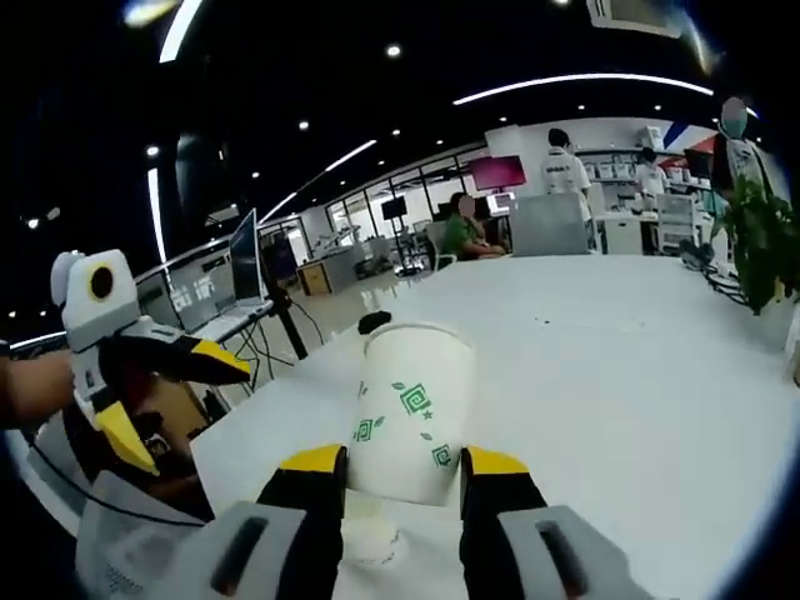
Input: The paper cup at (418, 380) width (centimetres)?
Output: roughly 5.2 centimetres
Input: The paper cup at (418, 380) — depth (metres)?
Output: roughly 0.117 metres
